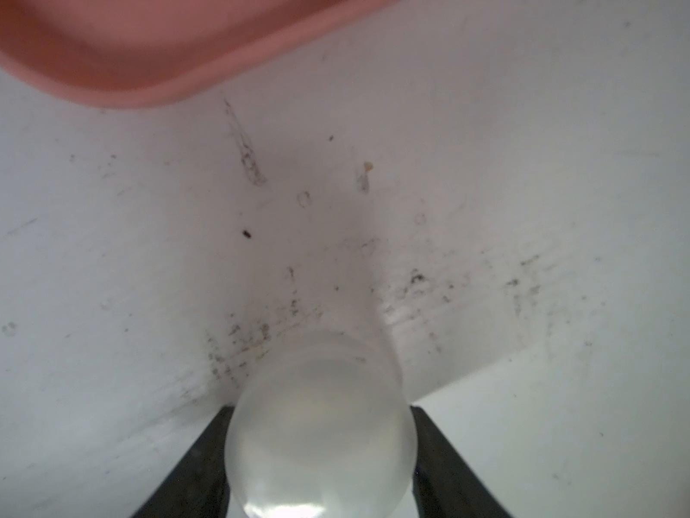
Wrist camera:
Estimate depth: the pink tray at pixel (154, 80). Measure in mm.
61 mm.
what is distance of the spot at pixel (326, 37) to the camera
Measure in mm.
71 mm.
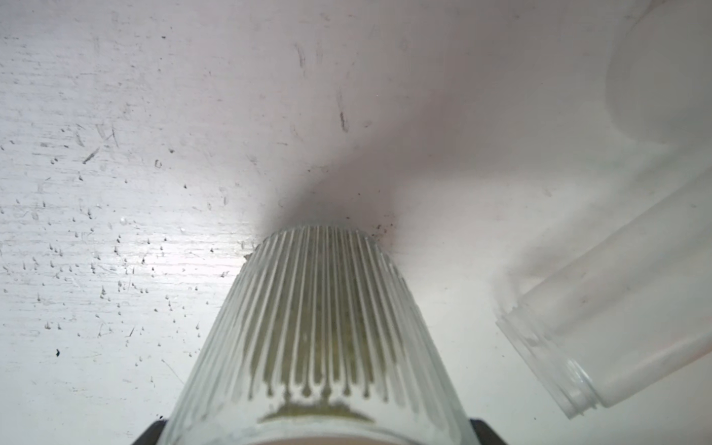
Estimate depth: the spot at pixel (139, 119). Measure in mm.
149 mm.
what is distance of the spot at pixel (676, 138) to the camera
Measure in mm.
179 mm.
